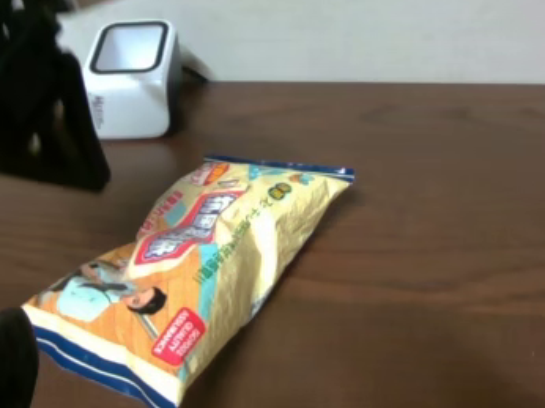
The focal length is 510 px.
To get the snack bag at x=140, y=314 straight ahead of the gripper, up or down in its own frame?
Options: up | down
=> down
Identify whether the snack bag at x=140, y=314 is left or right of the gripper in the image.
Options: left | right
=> left
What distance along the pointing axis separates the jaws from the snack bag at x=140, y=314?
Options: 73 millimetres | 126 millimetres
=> 126 millimetres
